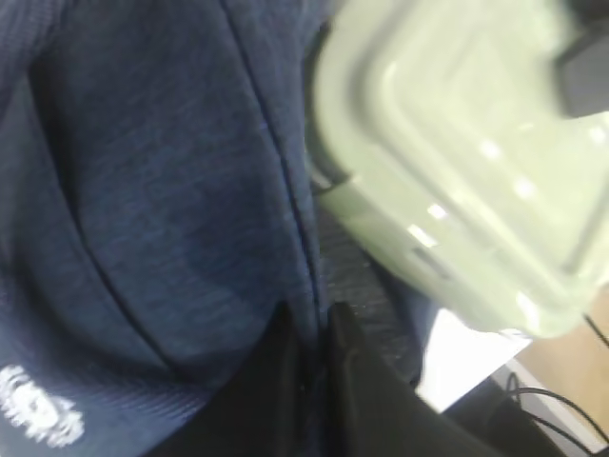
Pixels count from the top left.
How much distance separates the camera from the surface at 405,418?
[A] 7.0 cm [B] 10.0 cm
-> A
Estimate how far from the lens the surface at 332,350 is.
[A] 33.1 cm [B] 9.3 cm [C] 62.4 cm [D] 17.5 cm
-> B
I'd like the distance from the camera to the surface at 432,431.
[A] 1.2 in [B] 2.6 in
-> B
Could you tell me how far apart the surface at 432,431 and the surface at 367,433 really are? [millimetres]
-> 9 mm
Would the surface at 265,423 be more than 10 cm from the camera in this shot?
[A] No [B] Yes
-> A
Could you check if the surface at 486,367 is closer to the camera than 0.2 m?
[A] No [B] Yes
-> A
